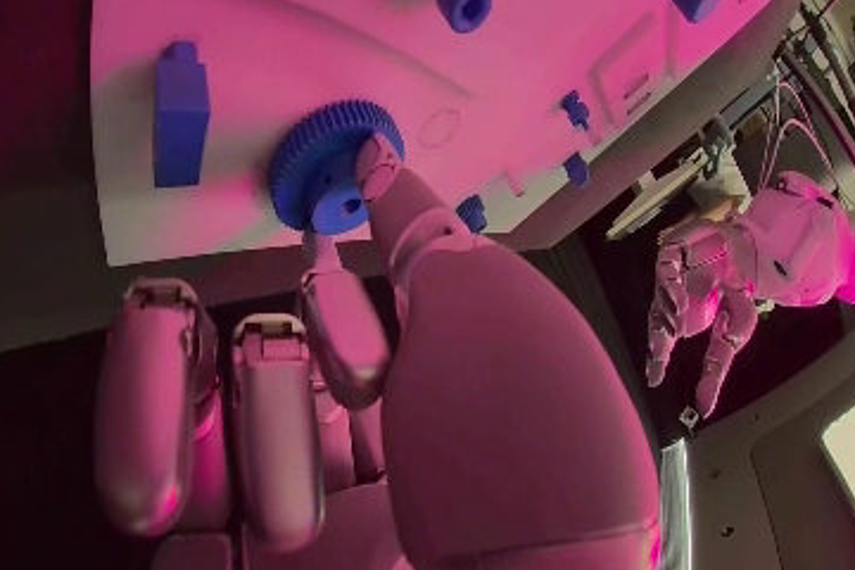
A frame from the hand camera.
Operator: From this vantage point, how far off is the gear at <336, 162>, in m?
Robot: ~0.115 m
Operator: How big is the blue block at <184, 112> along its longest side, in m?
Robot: ~0.031 m
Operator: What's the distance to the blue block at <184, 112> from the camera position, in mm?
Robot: ~55 mm
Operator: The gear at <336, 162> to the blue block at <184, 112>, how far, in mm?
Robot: ~64 mm
